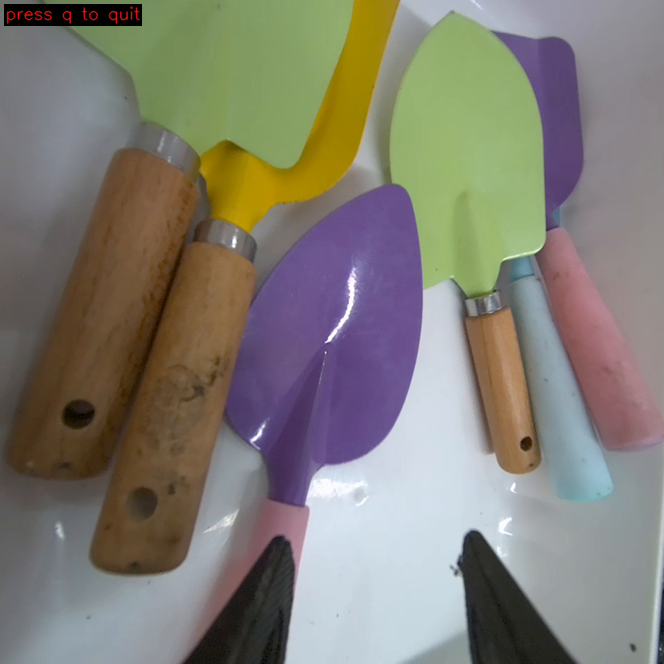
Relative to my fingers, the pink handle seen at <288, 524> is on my left.
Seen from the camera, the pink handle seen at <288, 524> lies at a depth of 128mm.
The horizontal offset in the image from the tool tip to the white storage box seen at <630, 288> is 123mm to the right.
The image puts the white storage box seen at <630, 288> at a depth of 180mm.
